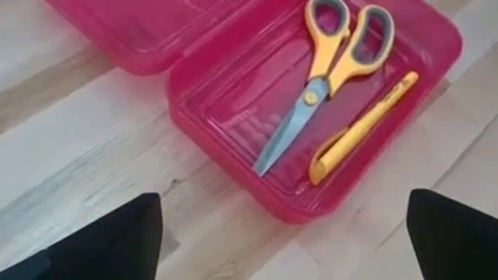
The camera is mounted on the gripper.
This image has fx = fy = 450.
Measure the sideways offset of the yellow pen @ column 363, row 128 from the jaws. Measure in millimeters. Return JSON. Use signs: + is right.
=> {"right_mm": 79}
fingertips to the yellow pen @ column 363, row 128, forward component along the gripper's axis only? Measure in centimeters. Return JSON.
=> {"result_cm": 22.0}
